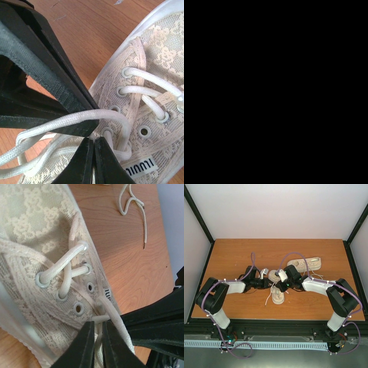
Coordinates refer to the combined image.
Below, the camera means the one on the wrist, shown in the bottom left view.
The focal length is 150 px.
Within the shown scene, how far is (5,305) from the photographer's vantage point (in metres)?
0.07

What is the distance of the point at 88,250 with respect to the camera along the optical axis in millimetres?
120

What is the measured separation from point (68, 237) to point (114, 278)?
146 millimetres

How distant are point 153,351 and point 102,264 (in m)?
0.27

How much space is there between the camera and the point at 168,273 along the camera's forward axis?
0.56m

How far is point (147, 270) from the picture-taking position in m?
0.37

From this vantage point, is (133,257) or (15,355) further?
(133,257)

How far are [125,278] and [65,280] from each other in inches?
7.60

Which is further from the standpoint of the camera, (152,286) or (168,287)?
(168,287)

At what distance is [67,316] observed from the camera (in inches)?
3.38

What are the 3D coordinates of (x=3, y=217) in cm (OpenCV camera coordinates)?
(-4.3, -2.9, 7.5)

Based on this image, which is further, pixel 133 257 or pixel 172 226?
pixel 172 226

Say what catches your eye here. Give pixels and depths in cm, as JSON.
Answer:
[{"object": "shoe", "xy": [26, 222], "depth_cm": 9.1}]

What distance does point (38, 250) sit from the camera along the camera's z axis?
3.91 inches

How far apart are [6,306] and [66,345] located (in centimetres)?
3.8

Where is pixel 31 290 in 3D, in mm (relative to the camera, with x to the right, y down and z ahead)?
(-30, 7, 76)

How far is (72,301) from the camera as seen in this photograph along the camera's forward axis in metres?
0.09

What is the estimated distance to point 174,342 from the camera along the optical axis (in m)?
0.08
